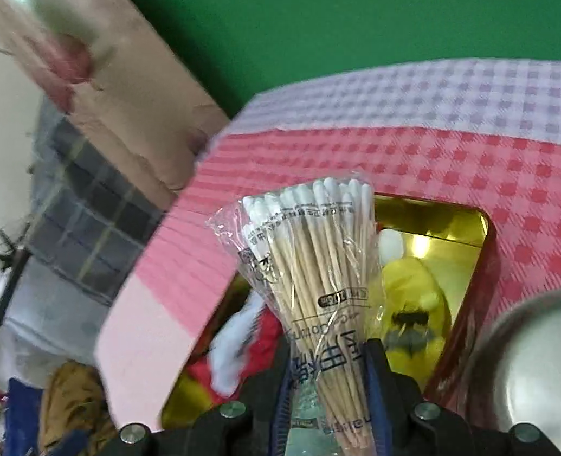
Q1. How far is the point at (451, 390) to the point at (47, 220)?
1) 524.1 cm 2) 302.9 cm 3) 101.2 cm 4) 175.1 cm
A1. 3

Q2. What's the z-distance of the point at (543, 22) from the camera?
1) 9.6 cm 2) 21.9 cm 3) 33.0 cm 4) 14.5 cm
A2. 2

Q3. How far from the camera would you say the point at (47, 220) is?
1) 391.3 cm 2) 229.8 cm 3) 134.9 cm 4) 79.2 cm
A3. 4

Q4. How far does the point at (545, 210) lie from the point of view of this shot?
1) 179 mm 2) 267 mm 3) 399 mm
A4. 1

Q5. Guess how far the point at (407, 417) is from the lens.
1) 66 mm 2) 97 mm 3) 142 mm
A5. 1

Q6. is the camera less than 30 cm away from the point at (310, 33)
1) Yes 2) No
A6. 2

